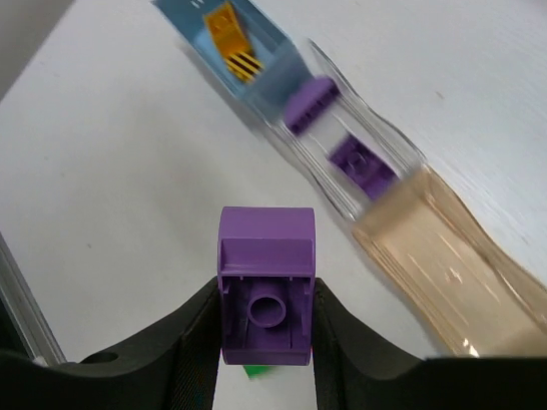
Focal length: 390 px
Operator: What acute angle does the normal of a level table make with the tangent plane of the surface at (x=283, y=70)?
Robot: about 2 deg
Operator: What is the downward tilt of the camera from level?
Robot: about 64 deg
